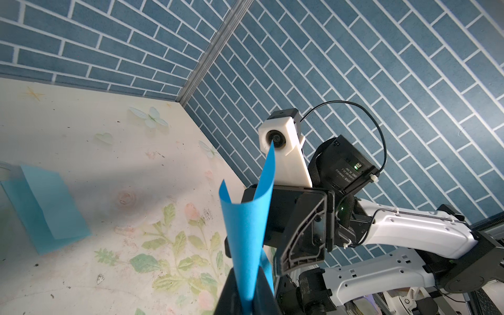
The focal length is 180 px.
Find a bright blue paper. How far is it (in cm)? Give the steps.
Position in the image: (65, 221)
Edge pixels: (39, 167), (73, 237)
Apparent span = sqrt((73 - 39)^2 + (237 - 167)^2) = 78 px
True span: about 12.6 cm
Distance from the camera = focal length * true span / apparent span = 180 * 12.6 / 78 = 29.1 cm
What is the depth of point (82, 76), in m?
0.453
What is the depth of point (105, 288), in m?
0.261
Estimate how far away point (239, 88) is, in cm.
69.2
